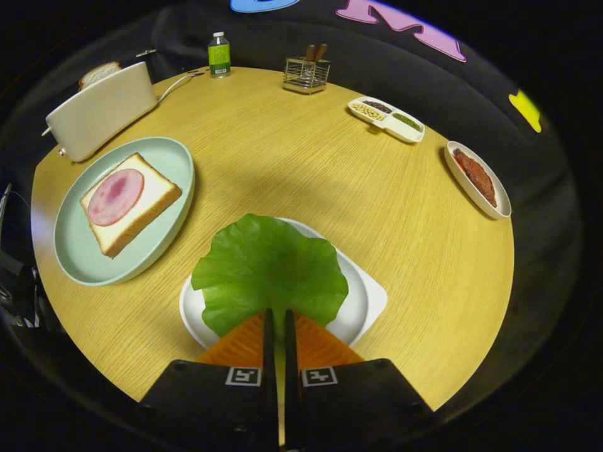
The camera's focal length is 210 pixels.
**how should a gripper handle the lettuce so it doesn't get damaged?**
grip it gently by the edge

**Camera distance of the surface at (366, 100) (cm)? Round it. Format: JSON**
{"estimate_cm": 36}

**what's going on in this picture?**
a two-fingered gripper is at a lettuce leaf over a white dish on a round wooden table, with a toaster, a bottle, some small dishes and a plate of bread topped with a pink slice around it.

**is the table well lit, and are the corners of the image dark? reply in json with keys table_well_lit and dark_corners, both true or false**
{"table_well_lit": true, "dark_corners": true}

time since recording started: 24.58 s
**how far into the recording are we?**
24.58 s

